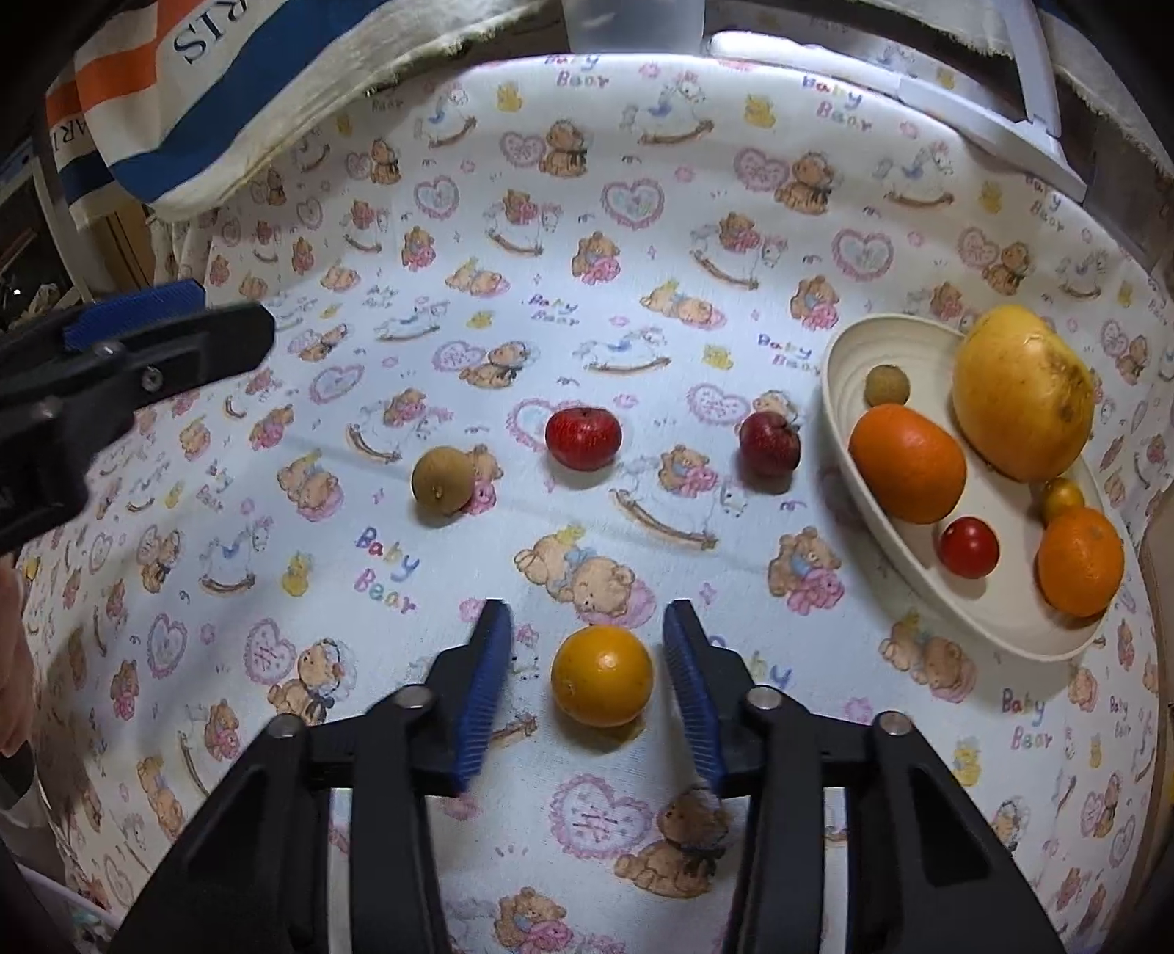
Find a dark red fruit and give the pixel.

[770, 442]

Find a small yellow-orange fruit. Give the pixel, then the depth in millimetres.

[602, 674], 106 mm

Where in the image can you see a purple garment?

I can't tell, because I don't see any purple garment.

At which pixel can you see the bear cloth, and how far away, in millimetres?

[660, 243], 228 mm

